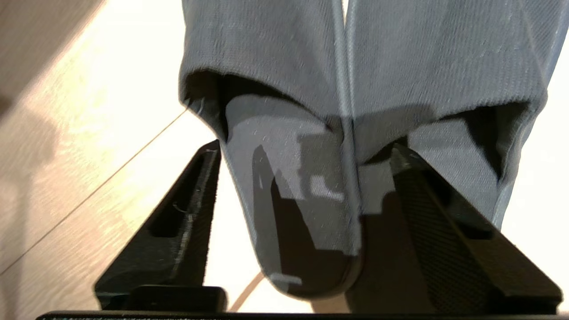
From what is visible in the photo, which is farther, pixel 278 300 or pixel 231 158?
pixel 278 300

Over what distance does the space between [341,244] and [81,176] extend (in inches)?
8.93

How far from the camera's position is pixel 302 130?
0.494 ft

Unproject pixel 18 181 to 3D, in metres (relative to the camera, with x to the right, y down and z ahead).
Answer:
(-0.254, 0.020, 0.267)

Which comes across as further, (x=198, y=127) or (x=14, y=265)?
(x=14, y=265)

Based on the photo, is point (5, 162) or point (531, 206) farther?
point (5, 162)

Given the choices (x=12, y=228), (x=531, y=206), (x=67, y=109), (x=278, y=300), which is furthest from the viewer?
(x=12, y=228)

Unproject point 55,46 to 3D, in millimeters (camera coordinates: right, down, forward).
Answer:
(-192, -95, 235)

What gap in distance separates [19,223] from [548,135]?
42.1cm

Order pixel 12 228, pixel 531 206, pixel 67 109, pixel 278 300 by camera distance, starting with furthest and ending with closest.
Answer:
pixel 12 228
pixel 67 109
pixel 278 300
pixel 531 206

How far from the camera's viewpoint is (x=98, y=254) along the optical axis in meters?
0.25

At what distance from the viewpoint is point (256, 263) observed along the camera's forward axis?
8.02 inches

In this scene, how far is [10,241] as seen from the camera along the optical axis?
0.920 feet

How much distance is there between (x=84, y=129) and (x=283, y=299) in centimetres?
21.1

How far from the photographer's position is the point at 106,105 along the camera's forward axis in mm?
226

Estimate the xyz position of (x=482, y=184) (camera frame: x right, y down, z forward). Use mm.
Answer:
(96, 12, 140)

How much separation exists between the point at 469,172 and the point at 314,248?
0.09 metres

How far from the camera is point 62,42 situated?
23.2 cm

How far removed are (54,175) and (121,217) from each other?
0.08 meters

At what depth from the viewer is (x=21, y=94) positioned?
253 millimetres

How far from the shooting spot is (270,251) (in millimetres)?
167

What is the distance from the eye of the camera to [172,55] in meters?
0.20

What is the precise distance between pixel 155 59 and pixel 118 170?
0.09m
